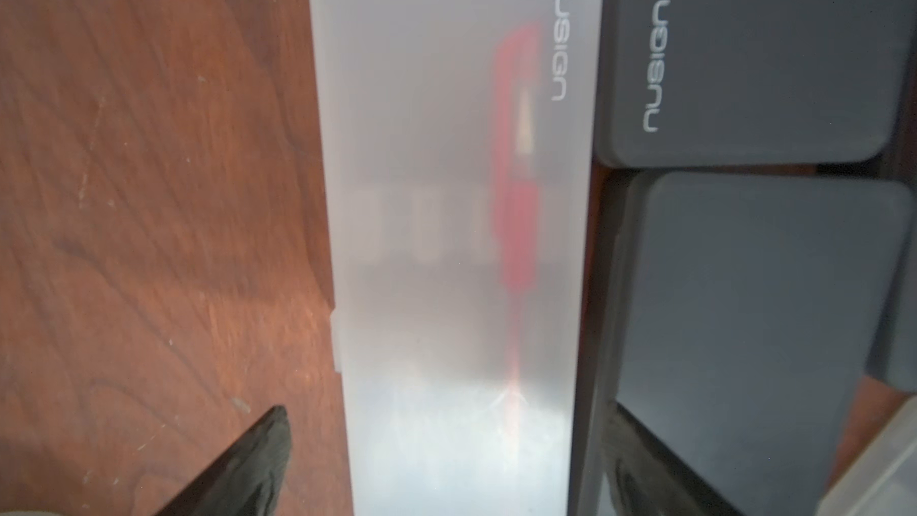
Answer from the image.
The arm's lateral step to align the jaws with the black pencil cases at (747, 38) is 7.3 centimeters right.
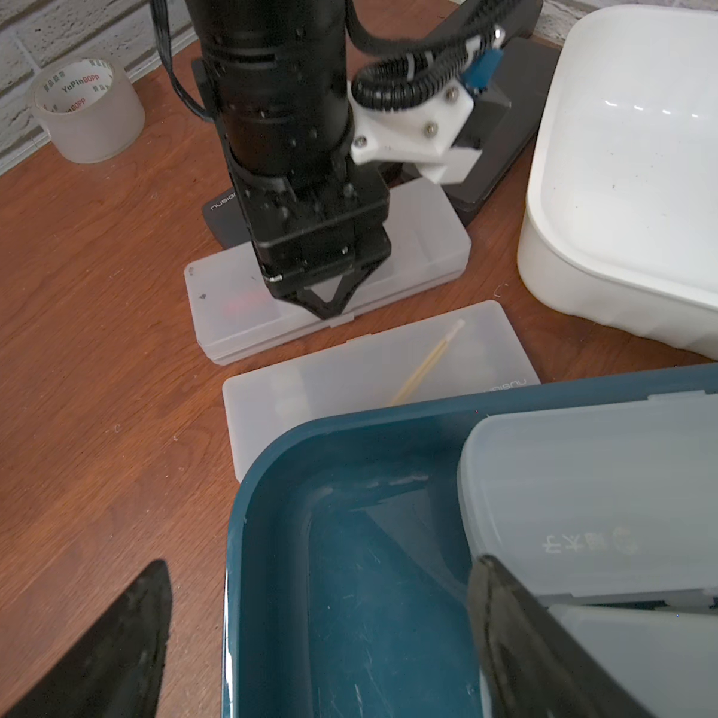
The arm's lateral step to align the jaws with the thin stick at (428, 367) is 6.8 centimeters right.
